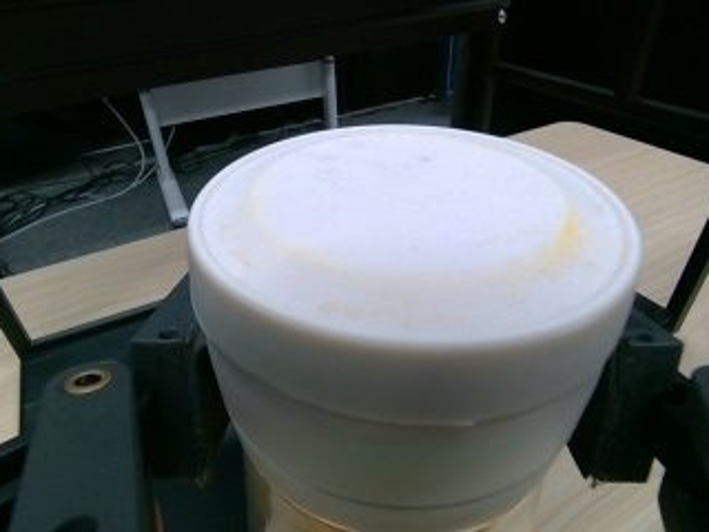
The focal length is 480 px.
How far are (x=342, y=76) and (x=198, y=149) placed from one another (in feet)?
2.413

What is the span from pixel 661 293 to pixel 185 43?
344 millimetres

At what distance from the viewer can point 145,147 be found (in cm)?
199.0

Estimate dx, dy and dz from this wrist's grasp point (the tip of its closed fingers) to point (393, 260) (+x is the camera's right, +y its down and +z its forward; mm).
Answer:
(-1, -8, -58)

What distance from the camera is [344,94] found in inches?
89.37

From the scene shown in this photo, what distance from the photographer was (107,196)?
1.858 m

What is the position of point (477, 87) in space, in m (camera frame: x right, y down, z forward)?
(0.094, -0.136, 0.370)

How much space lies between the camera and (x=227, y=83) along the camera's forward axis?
5.885 feet

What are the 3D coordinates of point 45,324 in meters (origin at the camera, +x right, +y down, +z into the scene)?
(-0.219, 0.042, 0.331)

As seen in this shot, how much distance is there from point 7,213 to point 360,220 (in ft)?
7.069

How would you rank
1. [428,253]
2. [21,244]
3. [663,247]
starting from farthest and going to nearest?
[21,244] > [663,247] > [428,253]

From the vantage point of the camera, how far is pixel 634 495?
0.223 m

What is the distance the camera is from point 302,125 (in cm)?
225.4

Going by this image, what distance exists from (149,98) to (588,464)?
1.905 meters

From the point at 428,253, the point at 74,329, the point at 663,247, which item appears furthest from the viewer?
the point at 663,247

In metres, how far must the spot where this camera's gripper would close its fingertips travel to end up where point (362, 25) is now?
0.237

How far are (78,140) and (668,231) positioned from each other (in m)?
2.074

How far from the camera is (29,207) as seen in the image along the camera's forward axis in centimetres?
180.2

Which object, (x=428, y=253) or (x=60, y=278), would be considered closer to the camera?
(x=428, y=253)

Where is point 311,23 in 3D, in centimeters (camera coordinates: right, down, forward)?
(-2.5, -14.1, 27.9)

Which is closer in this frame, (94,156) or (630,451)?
(630,451)

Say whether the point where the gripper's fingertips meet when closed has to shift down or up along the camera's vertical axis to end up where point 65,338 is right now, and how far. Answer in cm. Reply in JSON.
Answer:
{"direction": "down", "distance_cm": 3.8}

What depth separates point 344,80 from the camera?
7.311 feet

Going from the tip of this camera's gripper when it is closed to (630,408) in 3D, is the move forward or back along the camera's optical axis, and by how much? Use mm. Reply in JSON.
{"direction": "back", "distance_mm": 41}

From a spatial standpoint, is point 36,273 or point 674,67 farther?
point 674,67

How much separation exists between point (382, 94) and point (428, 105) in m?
0.253

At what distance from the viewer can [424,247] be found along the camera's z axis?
0.190 feet
